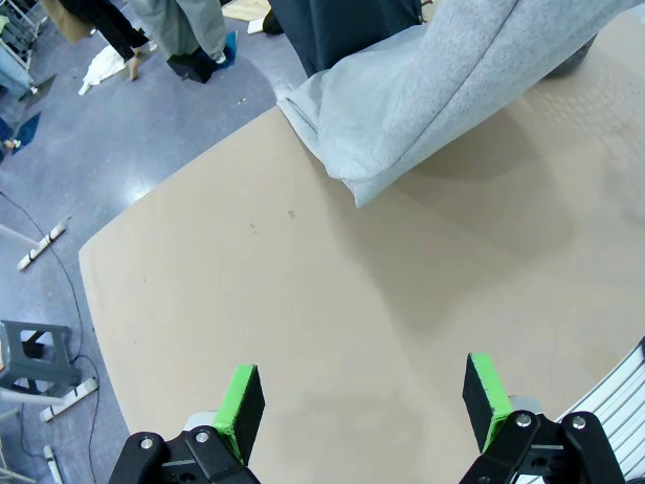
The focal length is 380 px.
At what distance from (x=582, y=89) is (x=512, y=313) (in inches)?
14.88

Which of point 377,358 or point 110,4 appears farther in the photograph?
point 110,4

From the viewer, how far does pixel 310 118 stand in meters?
0.540

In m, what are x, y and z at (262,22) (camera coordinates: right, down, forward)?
(-0.354, -1.294, 1.956)

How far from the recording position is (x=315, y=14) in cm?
46.8

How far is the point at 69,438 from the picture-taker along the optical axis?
1391 millimetres

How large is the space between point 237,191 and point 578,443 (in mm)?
517

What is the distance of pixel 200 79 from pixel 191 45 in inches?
9.89

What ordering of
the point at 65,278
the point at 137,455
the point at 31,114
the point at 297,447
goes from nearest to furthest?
the point at 137,455, the point at 297,447, the point at 65,278, the point at 31,114

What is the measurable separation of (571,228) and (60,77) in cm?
351.8

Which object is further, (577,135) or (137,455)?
(577,135)

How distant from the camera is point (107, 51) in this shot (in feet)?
7.343

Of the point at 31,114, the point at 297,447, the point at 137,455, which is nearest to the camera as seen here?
the point at 137,455

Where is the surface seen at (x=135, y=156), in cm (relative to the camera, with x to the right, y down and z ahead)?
(-99.7, -45.7, 181.8)

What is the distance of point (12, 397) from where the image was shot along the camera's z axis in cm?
111.3

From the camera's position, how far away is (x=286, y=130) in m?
0.551

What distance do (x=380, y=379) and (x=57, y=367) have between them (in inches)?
64.66

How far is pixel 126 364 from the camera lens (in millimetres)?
489

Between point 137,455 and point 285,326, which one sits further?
point 285,326

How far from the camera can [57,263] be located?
1731 mm

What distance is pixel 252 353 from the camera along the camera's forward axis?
452 mm

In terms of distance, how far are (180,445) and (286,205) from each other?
16.99 inches

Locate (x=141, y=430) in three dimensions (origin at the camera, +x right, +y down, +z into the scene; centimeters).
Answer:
(-26.3, 27.3, 46.0)
